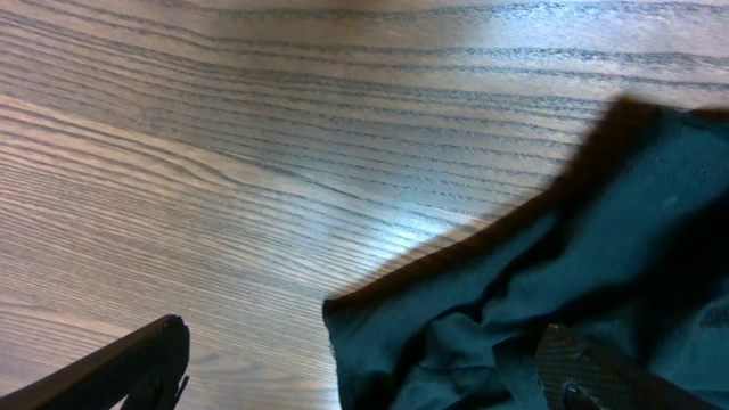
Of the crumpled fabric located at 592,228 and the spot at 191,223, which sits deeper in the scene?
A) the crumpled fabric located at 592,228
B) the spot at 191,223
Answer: B
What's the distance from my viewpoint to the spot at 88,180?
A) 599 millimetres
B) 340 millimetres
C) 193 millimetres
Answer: C
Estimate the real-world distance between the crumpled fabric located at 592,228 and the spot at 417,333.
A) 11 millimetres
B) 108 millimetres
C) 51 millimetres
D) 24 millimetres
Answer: B
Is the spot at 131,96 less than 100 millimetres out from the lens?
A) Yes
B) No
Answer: B
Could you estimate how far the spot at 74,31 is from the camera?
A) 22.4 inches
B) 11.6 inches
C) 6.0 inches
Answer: C
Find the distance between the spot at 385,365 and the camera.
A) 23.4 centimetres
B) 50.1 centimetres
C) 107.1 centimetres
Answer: A
